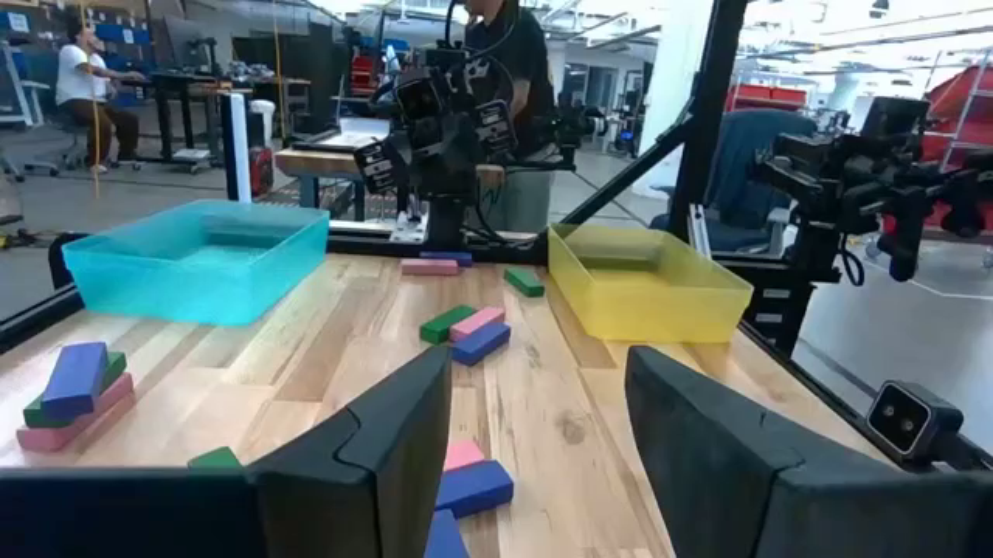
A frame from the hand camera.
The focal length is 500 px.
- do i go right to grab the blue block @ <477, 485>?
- No
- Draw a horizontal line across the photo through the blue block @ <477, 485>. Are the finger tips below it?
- No.
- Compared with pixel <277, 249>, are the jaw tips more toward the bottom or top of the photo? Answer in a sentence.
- The jaw tips are closer to the bottom edge than pixel <277, 249>.
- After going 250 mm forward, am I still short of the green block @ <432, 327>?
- Yes
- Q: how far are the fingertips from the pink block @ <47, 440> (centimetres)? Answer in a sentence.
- The distance separating the pink block @ <47, 440> from the fingertips is 37.5 cm.
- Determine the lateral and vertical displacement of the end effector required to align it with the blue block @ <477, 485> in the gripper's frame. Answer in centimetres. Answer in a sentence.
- The in-plane displacement from the gripper axis to the blue block @ <477, 485> amounts to 2.5 cm to the left and 16.8 cm down.
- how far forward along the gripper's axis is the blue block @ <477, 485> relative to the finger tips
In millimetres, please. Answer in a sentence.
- Moving straight along its axis, the tool tip reaches the level of the blue block @ <477, 485> after 151 mm.
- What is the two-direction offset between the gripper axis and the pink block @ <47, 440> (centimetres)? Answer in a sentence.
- The sideways and vertical offset from the gripper's axis to the pink block @ <47, 440> is 30.1 cm to the left and 14.9 cm down.
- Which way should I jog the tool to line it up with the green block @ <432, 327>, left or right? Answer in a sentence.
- The lateral correction needed for the green block @ <432, 327> is to the left.
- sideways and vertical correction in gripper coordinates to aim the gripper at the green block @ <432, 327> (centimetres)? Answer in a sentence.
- The alignment correction needed for the green block @ <432, 327> in the gripper's frame is 8.0 cm to the left and 16.1 cm down.
